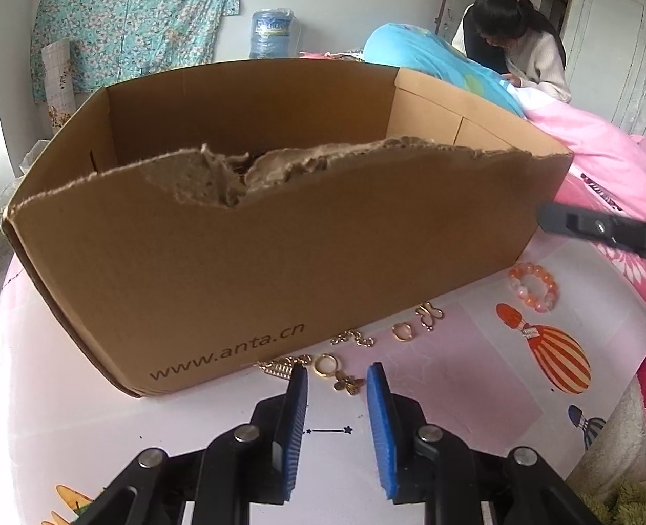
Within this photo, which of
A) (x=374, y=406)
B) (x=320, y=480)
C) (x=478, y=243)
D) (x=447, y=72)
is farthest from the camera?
(x=447, y=72)

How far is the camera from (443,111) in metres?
0.27

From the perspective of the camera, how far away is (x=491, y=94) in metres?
0.50

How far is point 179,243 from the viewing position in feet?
0.28

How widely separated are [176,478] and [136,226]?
0.221ft

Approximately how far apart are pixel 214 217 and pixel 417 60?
0.58 metres

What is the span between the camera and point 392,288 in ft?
0.53

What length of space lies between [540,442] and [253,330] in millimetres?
173

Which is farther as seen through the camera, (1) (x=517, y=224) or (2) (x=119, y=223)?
(1) (x=517, y=224)

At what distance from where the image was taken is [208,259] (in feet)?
0.31

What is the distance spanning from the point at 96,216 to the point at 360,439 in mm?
139

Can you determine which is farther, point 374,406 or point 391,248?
point 391,248

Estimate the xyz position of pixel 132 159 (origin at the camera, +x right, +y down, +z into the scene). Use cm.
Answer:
(-18.2, -10.4, 25.3)

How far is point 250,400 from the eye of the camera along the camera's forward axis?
0.14 m

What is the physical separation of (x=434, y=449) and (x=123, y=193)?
10.0cm

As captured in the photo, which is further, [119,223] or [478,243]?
[478,243]

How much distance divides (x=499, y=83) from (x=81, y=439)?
0.81m

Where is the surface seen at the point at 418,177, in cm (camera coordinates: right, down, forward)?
(3.5, -3.2, 11.1)

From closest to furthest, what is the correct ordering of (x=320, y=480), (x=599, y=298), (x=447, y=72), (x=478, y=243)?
(x=320, y=480)
(x=478, y=243)
(x=599, y=298)
(x=447, y=72)

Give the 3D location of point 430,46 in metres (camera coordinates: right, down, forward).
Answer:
(0.205, -0.437, 0.493)

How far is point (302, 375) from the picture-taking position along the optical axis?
10.8 centimetres

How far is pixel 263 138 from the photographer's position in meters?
0.30

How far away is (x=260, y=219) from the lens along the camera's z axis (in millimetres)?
93
